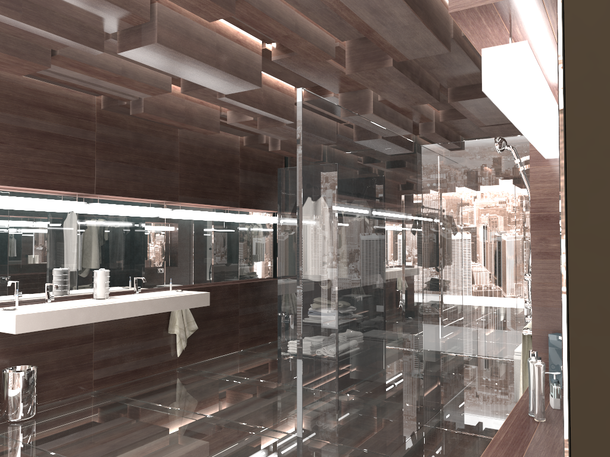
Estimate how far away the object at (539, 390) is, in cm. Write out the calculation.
Edge pixels: (539, 359), (539, 422)
Physical span ≈ 16.9 cm
Span in pixels = 422 − 359 = 63 px
Focal length ≈ 530 px
Distance = focal length × physical span / span in pixels = 530 × 16.9 / 63 = 142.2 cm
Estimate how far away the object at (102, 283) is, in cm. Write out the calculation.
Edge pixels: (101, 268), (101, 299)
Physical span ≈ 26.9 cm
Span in pixels = 299 − 268 = 31 px
Distance = focal length × physical span / span in pixels = 530 × 26.9 / 31 = 459.9 cm
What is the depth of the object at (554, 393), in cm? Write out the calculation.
Edge pixels: (555, 372), (555, 409)
Physical span ≈ 10.9 cm
Span in pixels = 409 − 372 = 37 px
Distance = focal length × physical span / span in pixels = 530 × 10.9 / 37 = 156.1 cm
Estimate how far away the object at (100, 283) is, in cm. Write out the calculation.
Edge pixels: (101, 268), (100, 299)
Physical span ≈ 27.1 cm
Span in pixels = √((101 − 100)² + (299 − 268)²) = 31 px
Distance = focal length × physical span / span in pixels = 530 × 27.1 / 31 = 463.3 cm
